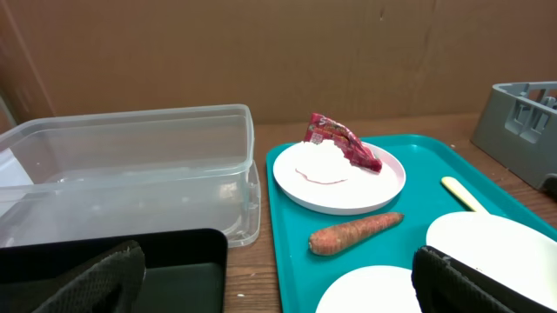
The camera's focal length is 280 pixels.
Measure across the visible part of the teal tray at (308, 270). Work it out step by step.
Physical size: about 29.8 cm
Edge pixels: (273, 231), (517, 201)
Size in the image = sqrt((517 - 273)^2 + (231 - 201)^2) = 246 px
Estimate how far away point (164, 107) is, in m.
0.60
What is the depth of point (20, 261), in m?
0.27
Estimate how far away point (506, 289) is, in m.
0.06
